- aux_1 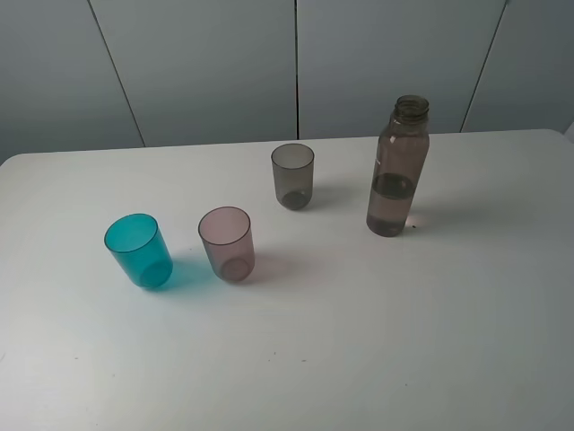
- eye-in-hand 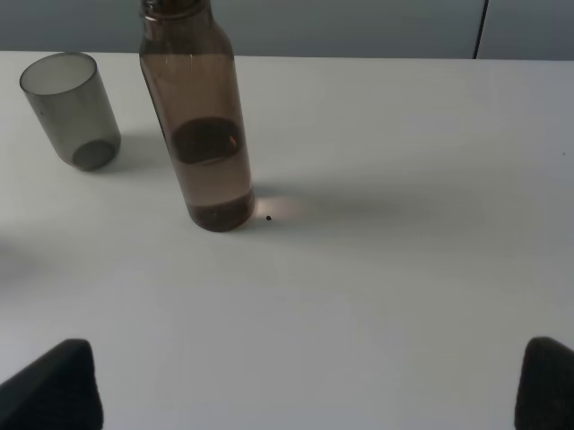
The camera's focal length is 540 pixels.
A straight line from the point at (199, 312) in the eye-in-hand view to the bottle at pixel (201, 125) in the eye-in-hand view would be 14.6 centimetres long.
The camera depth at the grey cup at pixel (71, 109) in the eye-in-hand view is 48.9 centimetres.
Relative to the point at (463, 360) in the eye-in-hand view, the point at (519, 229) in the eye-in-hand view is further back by 7.7 centimetres.
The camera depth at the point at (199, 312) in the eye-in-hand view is 42.9 centimetres.
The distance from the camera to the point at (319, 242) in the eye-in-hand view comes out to 47.2 centimetres.
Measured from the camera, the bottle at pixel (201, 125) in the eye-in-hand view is 38.5 centimetres away.
